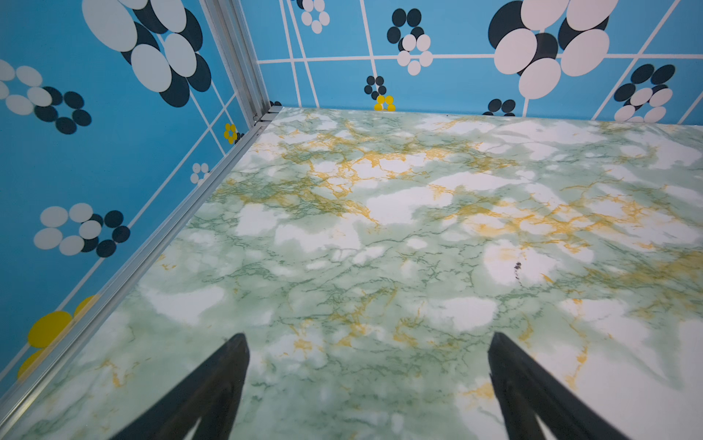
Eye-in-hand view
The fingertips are 8.6 cm off the tabletop.
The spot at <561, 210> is 0.0 cm above the tabletop.
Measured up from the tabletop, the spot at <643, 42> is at 8.9 cm.
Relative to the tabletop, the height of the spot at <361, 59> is 6.4 cm.
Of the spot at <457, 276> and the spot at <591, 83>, the spot at <591, 83> is higher.
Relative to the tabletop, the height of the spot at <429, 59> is 6.4 cm.
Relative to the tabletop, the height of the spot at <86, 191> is 3.8 cm.
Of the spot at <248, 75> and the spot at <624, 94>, the spot at <624, 94> is lower.
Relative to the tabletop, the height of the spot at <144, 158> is 3.2 cm.
